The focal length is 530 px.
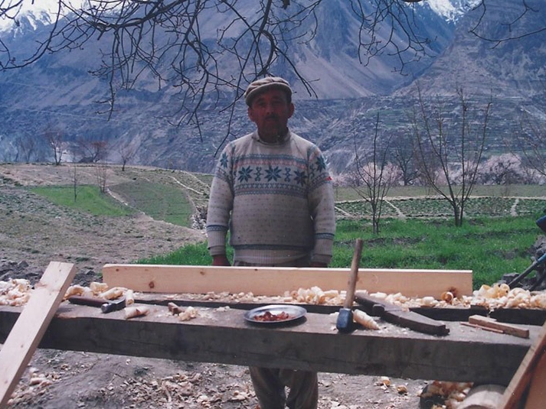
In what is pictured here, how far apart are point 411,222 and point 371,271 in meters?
14.6

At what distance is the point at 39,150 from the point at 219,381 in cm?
7354

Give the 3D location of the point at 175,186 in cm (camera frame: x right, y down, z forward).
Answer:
(-599, -108, 3255)

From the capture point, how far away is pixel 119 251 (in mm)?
13217

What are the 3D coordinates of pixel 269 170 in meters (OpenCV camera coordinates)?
(-0.02, -0.20, 3.23)

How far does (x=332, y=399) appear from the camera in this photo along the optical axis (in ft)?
13.3

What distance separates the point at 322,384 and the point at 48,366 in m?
2.42

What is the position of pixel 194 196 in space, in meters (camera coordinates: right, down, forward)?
(-4.34, -0.46, 29.14)

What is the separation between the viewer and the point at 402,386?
414 centimetres

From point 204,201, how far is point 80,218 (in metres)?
9.27

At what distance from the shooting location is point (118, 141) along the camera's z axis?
245ft

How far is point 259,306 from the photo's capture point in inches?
96.0

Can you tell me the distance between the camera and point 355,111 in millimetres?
70783

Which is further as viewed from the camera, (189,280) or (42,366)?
(42,366)

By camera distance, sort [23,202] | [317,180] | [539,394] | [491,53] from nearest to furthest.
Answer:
[539,394] → [317,180] → [23,202] → [491,53]

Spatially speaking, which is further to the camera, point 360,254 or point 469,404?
point 360,254

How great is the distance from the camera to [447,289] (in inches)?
99.8

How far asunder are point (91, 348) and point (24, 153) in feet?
240

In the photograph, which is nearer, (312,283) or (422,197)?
(312,283)

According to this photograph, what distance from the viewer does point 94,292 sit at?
2.60 metres

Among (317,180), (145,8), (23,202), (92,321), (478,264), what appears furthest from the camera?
(23,202)

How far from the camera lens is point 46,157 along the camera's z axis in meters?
70.6

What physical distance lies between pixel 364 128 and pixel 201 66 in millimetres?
59442
